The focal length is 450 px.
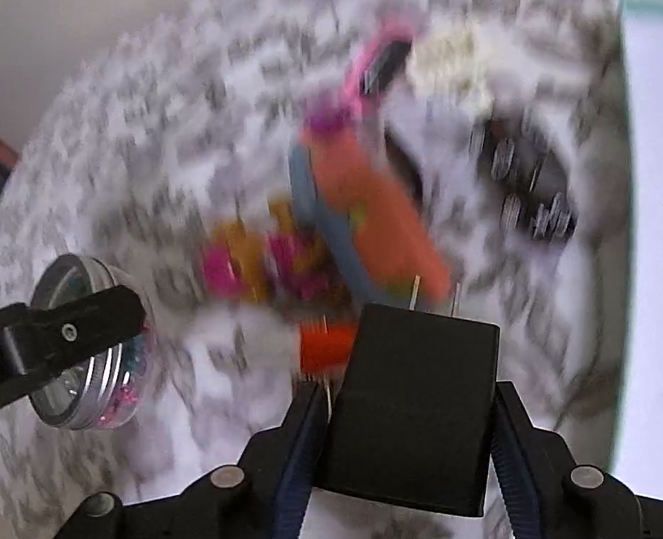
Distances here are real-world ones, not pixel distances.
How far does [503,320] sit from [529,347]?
0.017 metres

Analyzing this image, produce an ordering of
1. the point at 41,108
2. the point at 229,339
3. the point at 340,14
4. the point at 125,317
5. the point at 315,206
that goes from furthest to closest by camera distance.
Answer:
the point at 41,108 → the point at 340,14 → the point at 229,339 → the point at 315,206 → the point at 125,317

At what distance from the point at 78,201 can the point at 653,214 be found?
503 mm

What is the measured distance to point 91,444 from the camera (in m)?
0.283

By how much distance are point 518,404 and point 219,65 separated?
16.05 inches

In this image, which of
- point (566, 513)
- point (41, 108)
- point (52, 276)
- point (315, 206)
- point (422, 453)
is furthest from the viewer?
point (41, 108)

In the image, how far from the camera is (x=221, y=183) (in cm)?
31.4

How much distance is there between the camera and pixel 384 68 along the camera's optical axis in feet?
0.772

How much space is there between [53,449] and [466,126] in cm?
39.6

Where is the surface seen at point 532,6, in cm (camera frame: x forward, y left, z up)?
(25.0, -13.2, 18.6)

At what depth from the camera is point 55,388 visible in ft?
0.482

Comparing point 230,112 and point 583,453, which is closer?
point 583,453

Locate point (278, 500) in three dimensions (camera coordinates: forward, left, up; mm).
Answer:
(72, 11, -41)

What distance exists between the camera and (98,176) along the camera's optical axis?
0.428 m

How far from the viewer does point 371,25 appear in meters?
0.312

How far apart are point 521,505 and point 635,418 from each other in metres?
0.108

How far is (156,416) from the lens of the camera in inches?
10.24

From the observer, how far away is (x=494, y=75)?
241 millimetres

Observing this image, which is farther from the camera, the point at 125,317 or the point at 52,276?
the point at 52,276

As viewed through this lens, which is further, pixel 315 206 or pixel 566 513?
pixel 315 206

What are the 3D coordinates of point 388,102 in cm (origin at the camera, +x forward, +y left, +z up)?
(27.2, -3.4, 10.7)

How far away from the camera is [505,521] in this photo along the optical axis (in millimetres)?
152

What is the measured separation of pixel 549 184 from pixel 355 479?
0.144m
